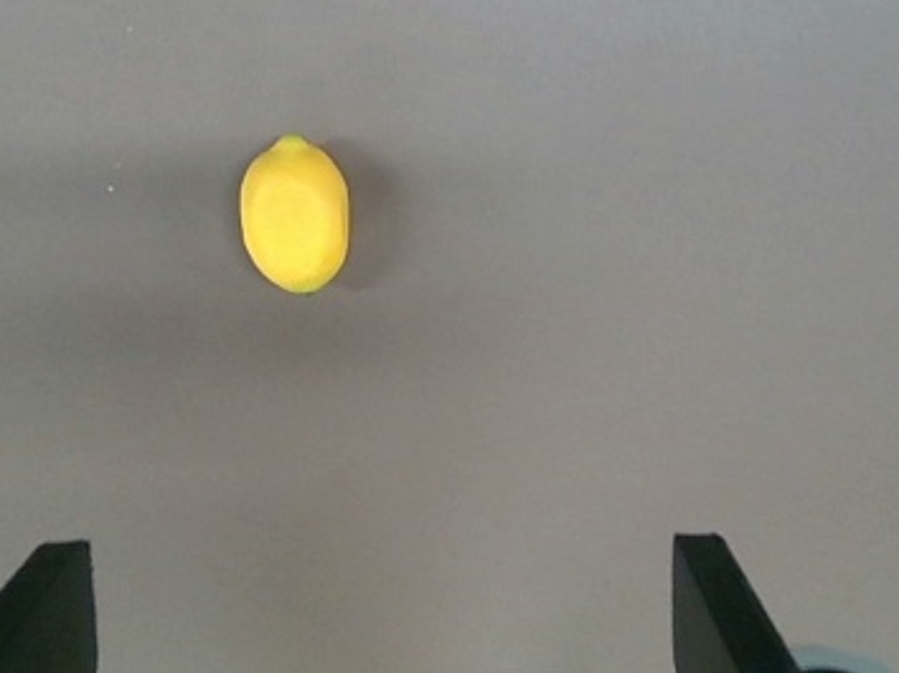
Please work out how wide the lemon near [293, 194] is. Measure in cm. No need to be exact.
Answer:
6 cm
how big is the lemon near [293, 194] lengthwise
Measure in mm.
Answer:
89 mm
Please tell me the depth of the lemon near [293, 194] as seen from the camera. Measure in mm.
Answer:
542 mm
